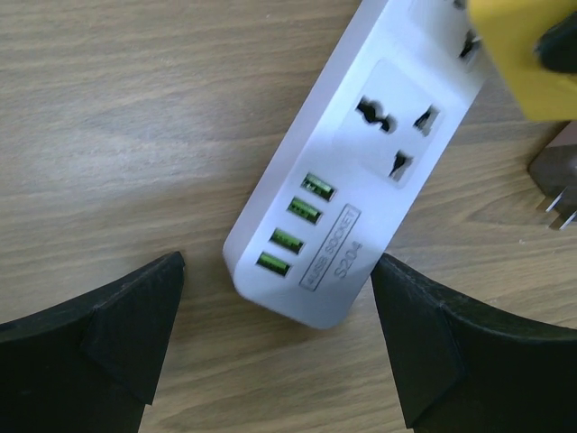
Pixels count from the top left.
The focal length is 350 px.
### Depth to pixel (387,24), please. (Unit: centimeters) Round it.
About 12 cm from the camera.

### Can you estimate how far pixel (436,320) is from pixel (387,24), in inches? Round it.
My estimate is 4 in.

